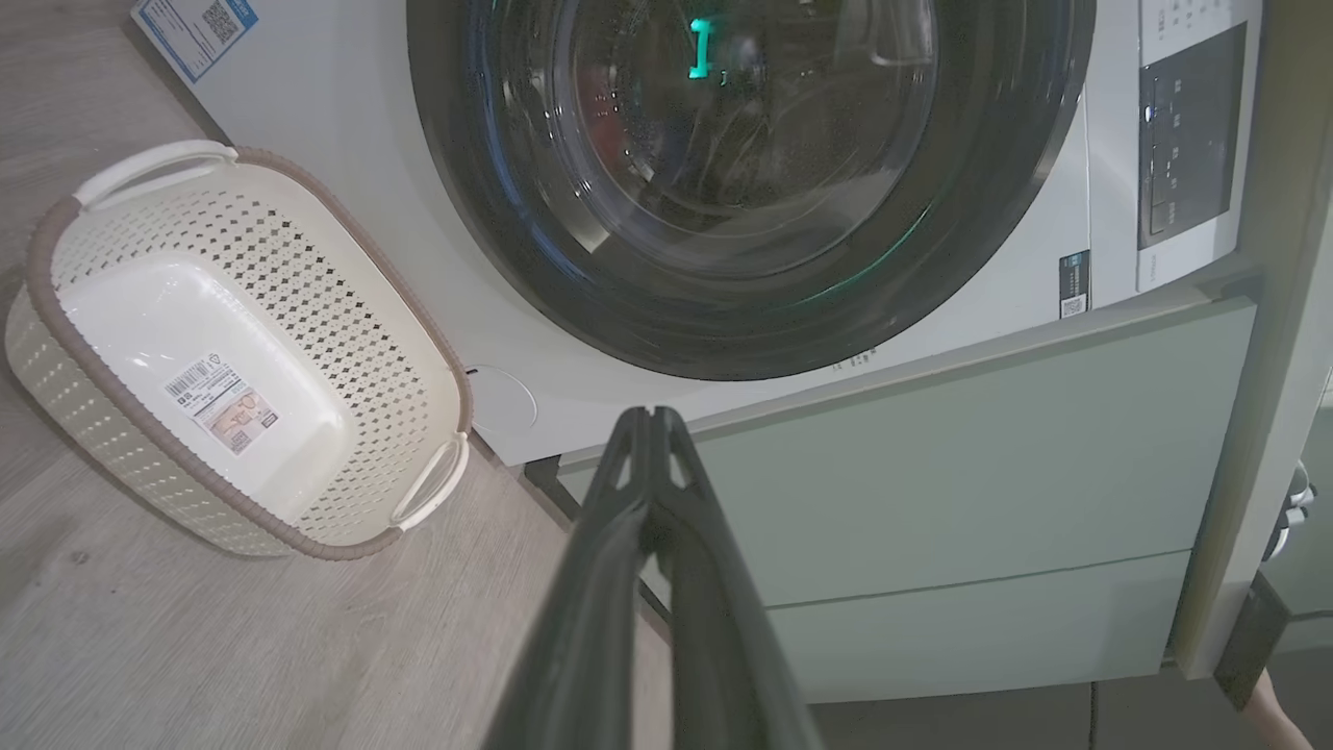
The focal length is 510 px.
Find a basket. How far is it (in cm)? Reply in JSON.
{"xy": [229, 350], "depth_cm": 45.1}
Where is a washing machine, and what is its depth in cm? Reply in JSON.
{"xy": [714, 204], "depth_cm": 46.4}
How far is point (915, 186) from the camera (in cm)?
40.7
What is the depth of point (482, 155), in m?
0.424
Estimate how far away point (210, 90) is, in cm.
45.5
